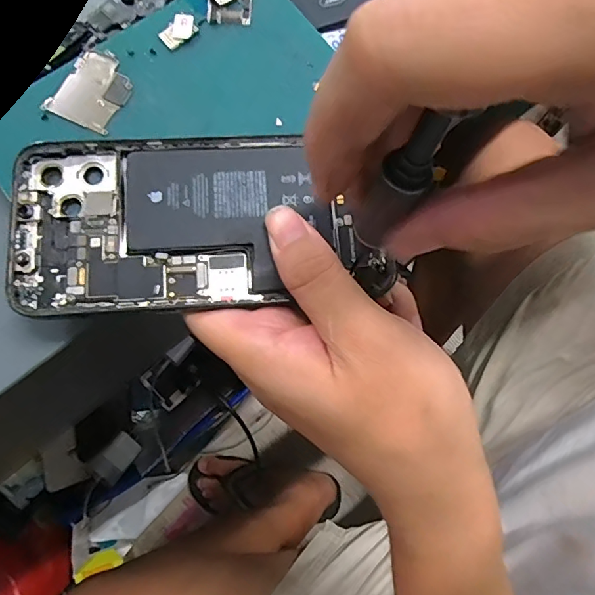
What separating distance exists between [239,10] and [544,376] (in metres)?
0.409

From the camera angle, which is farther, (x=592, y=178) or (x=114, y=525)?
(x=114, y=525)

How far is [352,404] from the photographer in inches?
6.62

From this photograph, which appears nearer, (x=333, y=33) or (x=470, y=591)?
(x=470, y=591)

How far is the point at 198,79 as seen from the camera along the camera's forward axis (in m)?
0.227

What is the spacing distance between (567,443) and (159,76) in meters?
0.336

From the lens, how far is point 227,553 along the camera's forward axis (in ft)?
1.569

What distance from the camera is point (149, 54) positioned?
0.749 ft

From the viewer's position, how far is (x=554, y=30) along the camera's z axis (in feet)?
0.278

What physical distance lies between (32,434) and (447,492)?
60.6cm

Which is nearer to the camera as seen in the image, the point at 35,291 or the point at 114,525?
the point at 35,291

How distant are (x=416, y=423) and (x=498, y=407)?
1.145ft

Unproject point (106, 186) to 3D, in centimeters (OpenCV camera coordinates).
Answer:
(-8.4, -4.9, 20.7)

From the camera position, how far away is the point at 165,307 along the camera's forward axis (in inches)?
7.61

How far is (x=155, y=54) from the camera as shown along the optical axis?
229mm

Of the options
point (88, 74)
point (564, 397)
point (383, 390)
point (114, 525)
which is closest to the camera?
point (383, 390)

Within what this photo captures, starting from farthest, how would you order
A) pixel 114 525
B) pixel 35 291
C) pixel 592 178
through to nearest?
pixel 114 525
pixel 35 291
pixel 592 178

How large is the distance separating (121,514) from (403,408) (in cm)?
84.4

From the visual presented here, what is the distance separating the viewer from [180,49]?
23.0 cm

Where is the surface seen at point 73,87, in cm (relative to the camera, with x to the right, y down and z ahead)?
(-10.5, -9.8, 22.2)

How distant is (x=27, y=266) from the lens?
0.638 feet

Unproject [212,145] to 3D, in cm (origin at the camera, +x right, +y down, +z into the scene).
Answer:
(-3.8, -6.8, 21.2)

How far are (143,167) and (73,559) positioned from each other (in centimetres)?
82.4
